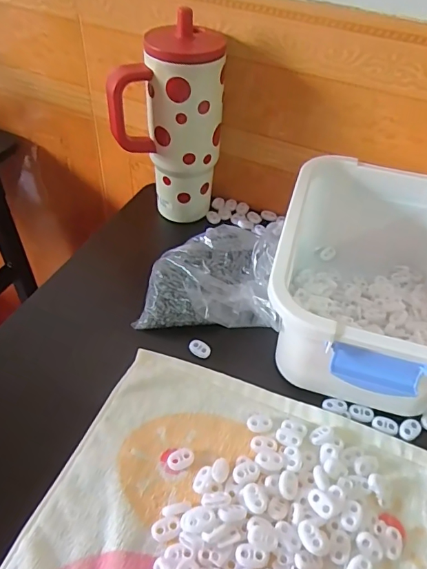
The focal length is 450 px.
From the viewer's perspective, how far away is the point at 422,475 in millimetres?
374

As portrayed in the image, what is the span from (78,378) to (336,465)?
1.249 ft

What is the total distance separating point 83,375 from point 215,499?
338 mm

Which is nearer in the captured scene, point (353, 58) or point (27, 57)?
point (353, 58)

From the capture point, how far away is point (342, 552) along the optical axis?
0.327 m

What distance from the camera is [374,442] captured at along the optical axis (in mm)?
390

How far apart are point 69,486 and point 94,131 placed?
0.505 metres

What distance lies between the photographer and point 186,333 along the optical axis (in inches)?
18.32

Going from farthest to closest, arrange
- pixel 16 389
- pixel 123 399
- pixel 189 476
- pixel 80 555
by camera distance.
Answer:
1. pixel 16 389
2. pixel 123 399
3. pixel 189 476
4. pixel 80 555

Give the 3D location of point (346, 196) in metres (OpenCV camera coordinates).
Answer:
(0.153, -0.101, 0.515)

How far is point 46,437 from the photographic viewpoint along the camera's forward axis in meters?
0.588

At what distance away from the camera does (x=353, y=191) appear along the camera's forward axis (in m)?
0.510

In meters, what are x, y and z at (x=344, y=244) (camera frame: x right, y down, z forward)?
(0.160, -0.049, 0.549)

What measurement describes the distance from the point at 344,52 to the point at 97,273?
0.389 m

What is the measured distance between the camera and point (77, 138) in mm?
700

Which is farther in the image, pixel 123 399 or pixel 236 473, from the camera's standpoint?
pixel 123 399

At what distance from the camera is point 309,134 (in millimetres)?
530

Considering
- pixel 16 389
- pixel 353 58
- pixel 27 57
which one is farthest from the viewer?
pixel 27 57

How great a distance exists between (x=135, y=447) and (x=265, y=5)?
0.446 metres

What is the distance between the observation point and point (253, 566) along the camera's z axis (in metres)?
0.314

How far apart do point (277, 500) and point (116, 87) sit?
0.413 meters

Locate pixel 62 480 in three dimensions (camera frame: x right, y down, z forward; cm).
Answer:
(-12.1, 15.7, 35.9)
